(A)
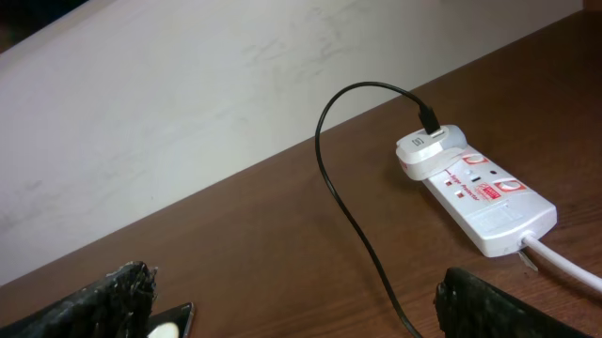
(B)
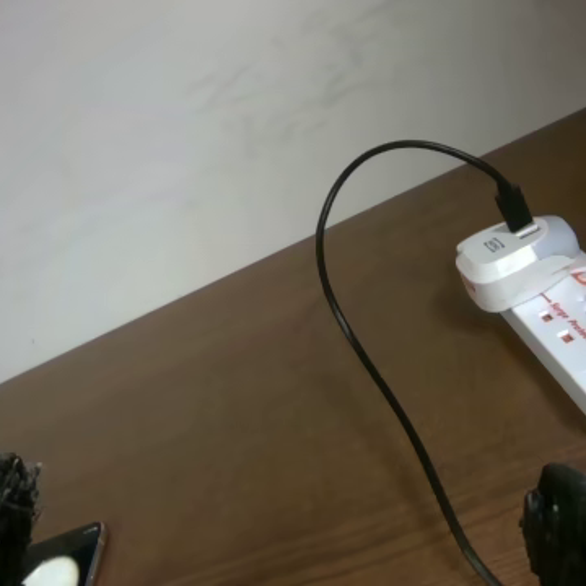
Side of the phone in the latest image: left.
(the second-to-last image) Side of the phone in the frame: left.
